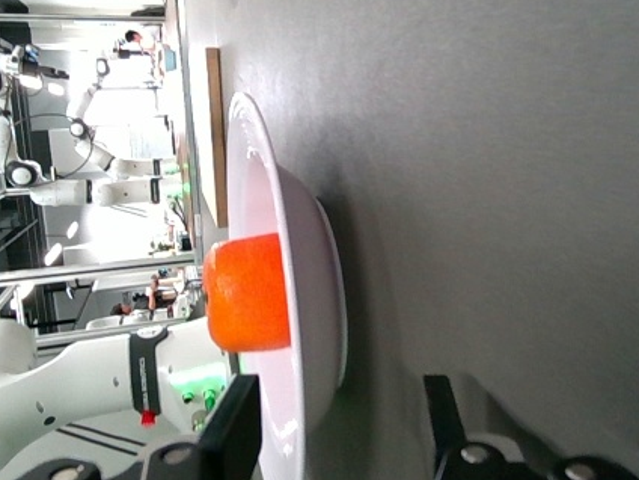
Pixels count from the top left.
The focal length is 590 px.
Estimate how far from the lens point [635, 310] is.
Around 3.8 inches.
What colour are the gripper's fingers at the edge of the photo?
Black
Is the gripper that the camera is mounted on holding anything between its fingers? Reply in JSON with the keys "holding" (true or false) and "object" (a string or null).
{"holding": false, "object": null}
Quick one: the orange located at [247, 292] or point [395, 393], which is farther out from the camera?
The orange located at [247, 292].
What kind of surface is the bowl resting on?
A plain grey tabletop
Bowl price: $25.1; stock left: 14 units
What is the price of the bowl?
$25.1
